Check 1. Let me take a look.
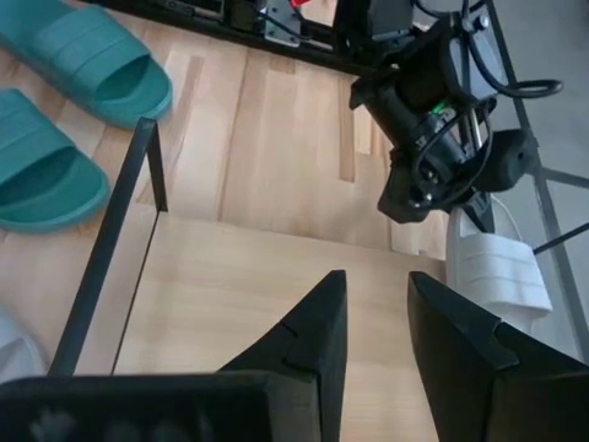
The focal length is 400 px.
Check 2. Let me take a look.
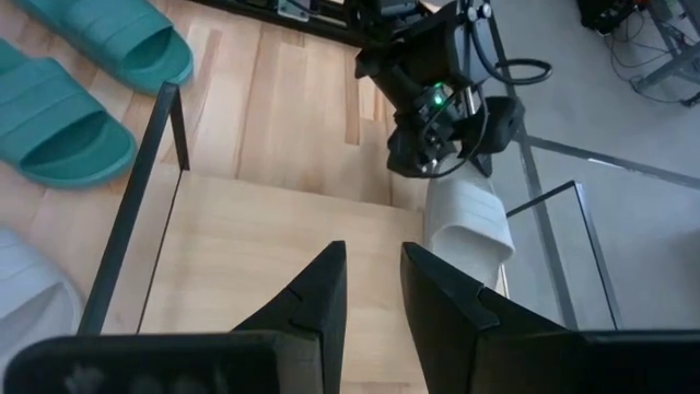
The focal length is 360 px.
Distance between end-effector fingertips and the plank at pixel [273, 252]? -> Around 11 in.
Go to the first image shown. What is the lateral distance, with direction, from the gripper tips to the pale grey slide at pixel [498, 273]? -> Right 5 in.
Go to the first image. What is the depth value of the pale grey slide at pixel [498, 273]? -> Around 16 in.
